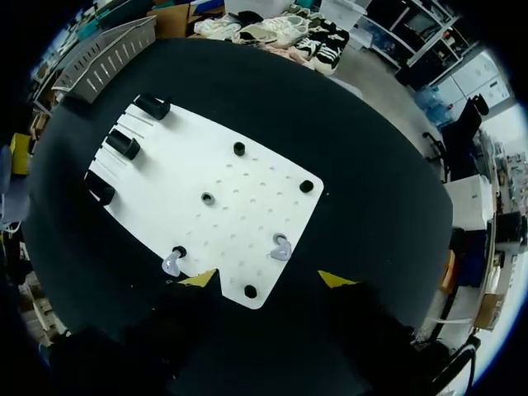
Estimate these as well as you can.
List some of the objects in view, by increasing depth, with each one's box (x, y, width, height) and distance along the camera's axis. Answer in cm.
1. small black knob: [134, 94, 37, 26], 14.7 cm
2. small black knob: [244, 285, 13, 14], 15.3 cm
3. white plastic board: [89, 105, 234, 204], 16.8 cm
4. small black knob: [233, 142, 12, 14], 17.1 cm
5. small black knob: [299, 180, 15, 13], 17.4 cm

